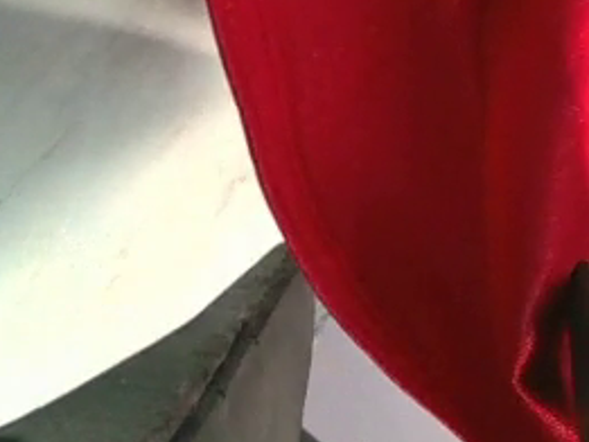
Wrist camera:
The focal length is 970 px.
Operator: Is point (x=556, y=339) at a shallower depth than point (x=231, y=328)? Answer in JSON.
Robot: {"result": false}
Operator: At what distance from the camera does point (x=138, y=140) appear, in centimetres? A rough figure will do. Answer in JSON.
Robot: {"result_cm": 14}
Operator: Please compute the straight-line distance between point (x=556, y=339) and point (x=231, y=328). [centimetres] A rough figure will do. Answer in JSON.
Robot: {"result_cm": 6}
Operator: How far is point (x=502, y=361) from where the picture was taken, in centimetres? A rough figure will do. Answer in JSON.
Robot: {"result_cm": 14}
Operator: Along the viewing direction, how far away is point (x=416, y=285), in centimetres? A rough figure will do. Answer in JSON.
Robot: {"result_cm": 14}
